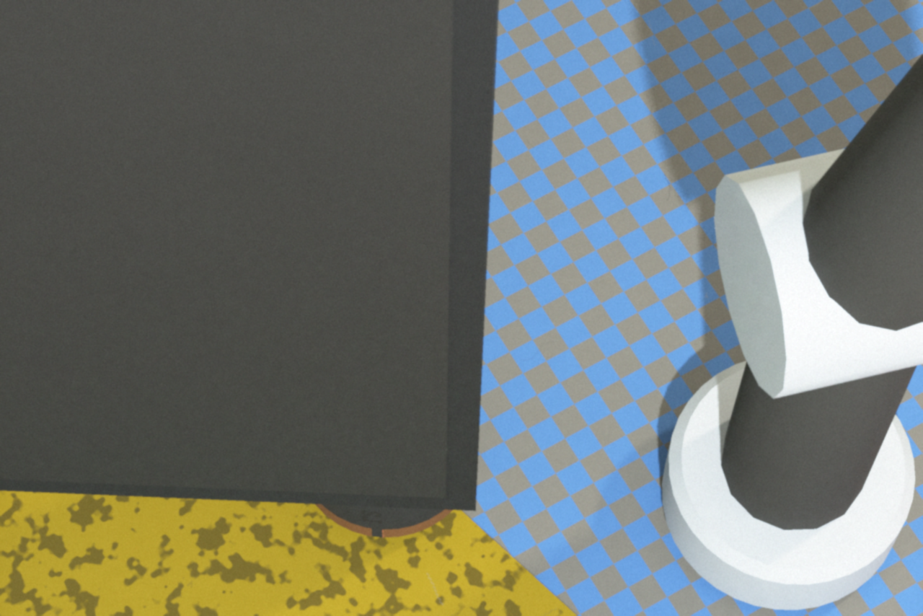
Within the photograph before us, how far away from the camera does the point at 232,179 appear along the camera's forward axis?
0.55 meters

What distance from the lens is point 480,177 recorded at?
1.773 ft

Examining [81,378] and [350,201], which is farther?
[81,378]

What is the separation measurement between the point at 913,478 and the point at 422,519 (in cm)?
16.8

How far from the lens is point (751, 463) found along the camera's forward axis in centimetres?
78.7

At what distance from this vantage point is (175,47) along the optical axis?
49.5 centimetres

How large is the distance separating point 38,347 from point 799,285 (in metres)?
0.20

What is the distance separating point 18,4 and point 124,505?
0.39 meters

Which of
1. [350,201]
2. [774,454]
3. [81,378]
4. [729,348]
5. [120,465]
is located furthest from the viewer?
[729,348]

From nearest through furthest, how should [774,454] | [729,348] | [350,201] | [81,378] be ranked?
[350,201], [81,378], [774,454], [729,348]

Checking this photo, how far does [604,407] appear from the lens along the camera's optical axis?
0.87 m

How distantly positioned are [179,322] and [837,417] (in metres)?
0.22

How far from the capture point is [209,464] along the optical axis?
0.70 meters

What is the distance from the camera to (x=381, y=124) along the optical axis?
52.0 cm

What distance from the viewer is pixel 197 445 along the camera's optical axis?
27.16 inches

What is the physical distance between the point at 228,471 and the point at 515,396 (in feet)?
0.62

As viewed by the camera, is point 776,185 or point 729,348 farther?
point 729,348

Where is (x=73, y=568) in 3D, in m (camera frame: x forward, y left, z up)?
(0.843, 0.134, -0.090)

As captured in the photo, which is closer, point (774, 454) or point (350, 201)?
point (350, 201)

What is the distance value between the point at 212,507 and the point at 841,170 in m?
0.32

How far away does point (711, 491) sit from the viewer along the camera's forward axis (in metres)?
0.82

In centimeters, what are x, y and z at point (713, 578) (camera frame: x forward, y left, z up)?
(83.4, -8.6, -9.3)

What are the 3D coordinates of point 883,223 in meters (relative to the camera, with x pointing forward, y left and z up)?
(0.586, -0.102, 0.020)
